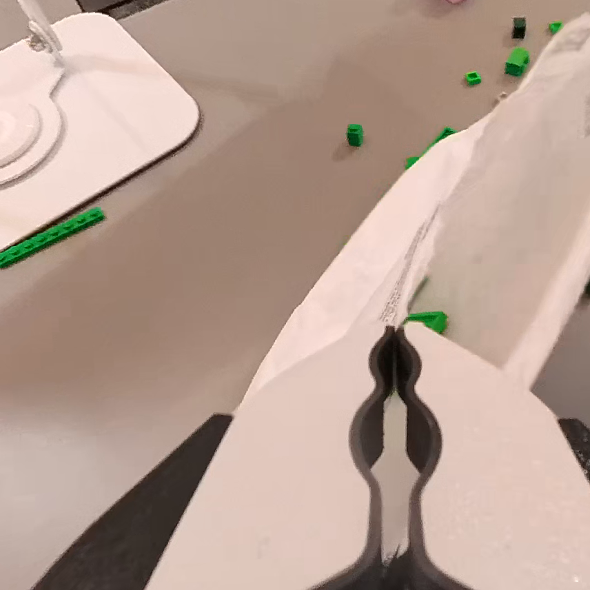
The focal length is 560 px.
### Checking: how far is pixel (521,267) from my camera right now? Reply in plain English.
Pixel (521,267) has a depth from the camera of 126 mm.

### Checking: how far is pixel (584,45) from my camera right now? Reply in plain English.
Pixel (584,45) has a depth from the camera of 129 mm.

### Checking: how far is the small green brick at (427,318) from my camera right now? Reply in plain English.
The small green brick at (427,318) has a depth from the camera of 125 mm.

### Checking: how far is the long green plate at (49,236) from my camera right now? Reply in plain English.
The long green plate at (49,236) has a depth from the camera of 358 mm.

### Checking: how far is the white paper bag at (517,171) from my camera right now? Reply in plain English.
The white paper bag at (517,171) has a depth from the camera of 127 mm.

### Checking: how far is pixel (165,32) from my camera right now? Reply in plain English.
Pixel (165,32) has a depth from the camera of 450 mm.

